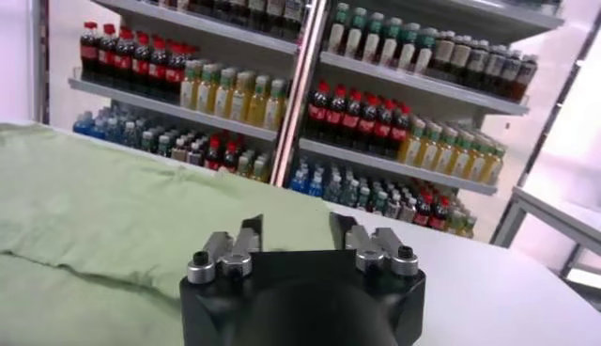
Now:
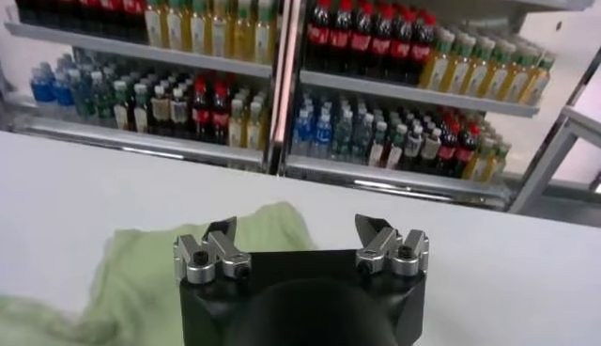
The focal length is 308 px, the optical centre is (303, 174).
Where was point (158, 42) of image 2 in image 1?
[187, 104]
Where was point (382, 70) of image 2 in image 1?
[367, 145]
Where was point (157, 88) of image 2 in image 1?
[178, 140]
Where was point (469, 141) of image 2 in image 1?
[440, 211]
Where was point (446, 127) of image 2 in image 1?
[421, 198]
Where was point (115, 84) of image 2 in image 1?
[144, 133]
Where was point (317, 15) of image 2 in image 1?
[317, 97]
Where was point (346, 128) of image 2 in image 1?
[334, 190]
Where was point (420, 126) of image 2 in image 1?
[398, 194]
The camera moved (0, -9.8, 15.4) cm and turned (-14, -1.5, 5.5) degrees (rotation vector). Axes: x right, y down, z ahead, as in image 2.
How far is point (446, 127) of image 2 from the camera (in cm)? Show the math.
Match in image 1: (421, 198)
Lens distortion: small
Without the rotation = (421, 198) rotated by (14, 1.5, -5.5) degrees = (430, 110)
Parallax in y = 110 - 127 = -17 px
Pixels from centre = 110 - 174 = -64 px
Depth = (focal length * move down - pixels from centre * move ahead) / parallax = (308 * (-9.8) - (-64) * 15.4) / (-17) = (-3018.4 - (-985.6)) / (-17) = -2032.8 / (-17) = 119.6 cm
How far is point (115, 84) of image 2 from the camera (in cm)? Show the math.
Match in image 1: (144, 133)
Lens distortion: small
Without the rotation = (144, 133) rotated by (14, 1.5, -5.5) degrees = (138, 70)
Parallax in x = 138 - 115 = 23 px
Pixels from centre = 138 - 303 = -165 px
Depth = (focal length * move right - pixels from centre * move ahead) / parallax = (308 * 0 - (-165) * 15.4) / 23 = (0 - (-2541)) / 23 = 2541 / 23 = 110.5 cm
